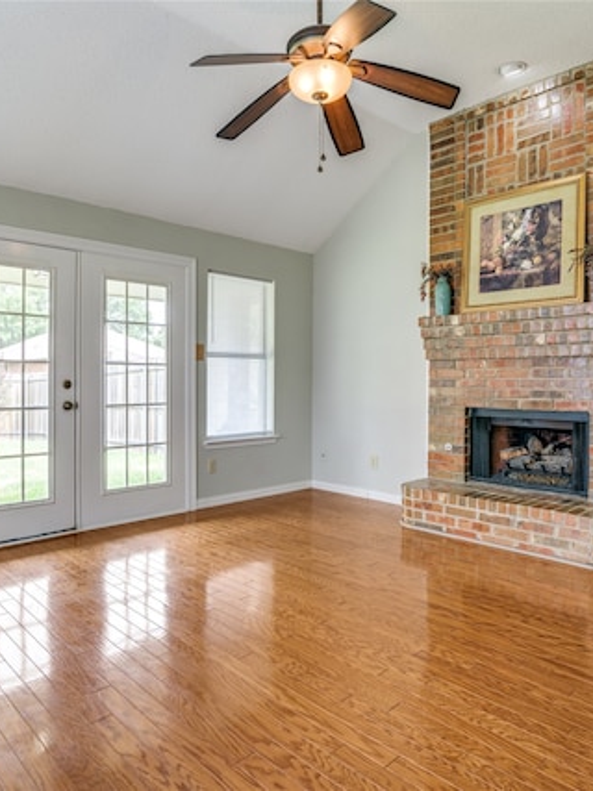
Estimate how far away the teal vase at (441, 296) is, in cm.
463.7
